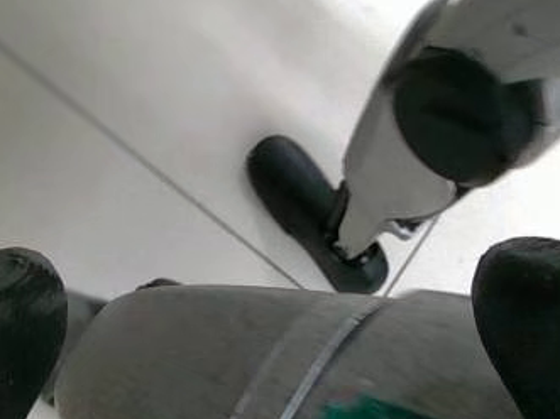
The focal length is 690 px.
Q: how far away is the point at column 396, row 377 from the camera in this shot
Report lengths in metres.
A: 0.115 metres
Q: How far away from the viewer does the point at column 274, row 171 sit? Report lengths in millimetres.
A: 659 millimetres
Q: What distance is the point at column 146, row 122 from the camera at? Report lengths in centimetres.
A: 65.9 centimetres
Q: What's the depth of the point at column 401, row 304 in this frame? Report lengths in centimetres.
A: 13.9 centimetres
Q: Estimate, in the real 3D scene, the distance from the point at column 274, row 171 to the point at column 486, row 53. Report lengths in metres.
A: 0.352 metres
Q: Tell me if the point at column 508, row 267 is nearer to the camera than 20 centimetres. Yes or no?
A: yes
